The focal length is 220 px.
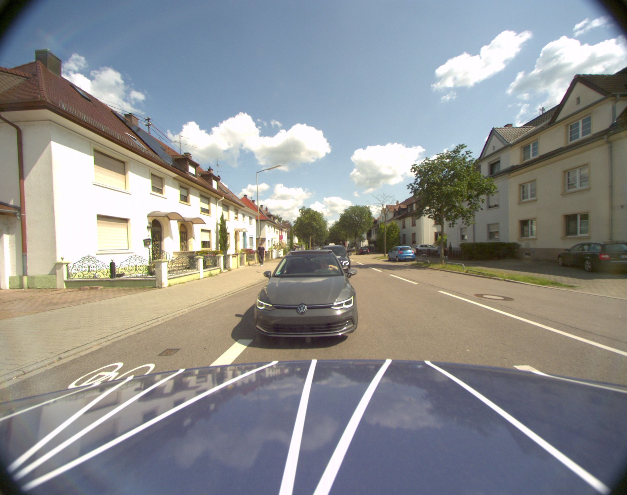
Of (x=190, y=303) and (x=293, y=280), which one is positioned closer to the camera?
(x=293, y=280)

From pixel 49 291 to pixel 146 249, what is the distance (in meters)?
4.41

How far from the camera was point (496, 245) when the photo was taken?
59.7 feet

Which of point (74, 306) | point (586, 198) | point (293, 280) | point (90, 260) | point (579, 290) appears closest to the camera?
point (293, 280)

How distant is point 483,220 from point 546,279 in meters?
15.0

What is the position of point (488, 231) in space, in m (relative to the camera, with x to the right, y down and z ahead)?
(17.00, -1.85, 21.60)

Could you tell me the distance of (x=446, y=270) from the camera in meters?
13.4

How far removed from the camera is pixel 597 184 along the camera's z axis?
1301cm

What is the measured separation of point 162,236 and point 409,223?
38468mm

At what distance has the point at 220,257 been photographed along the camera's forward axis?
12.2 metres

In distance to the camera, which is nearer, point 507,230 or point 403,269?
point 403,269

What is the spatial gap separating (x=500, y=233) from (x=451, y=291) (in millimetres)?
17769

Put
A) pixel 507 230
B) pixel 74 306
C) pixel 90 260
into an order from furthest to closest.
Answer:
pixel 507 230 > pixel 90 260 > pixel 74 306

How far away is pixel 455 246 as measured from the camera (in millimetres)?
26778

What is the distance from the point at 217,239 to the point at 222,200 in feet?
12.0

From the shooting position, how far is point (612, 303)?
20.3 ft

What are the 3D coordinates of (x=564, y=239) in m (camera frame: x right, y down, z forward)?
(16.79, -0.69, 14.78)

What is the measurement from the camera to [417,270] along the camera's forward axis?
47.9 ft

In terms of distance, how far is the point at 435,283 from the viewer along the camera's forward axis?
945 centimetres

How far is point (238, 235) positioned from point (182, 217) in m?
10.8

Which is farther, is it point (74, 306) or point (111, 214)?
point (111, 214)

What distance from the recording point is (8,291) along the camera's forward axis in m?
7.91

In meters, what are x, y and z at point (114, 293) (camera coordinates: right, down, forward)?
(-7.08, 1.52, 7.77)
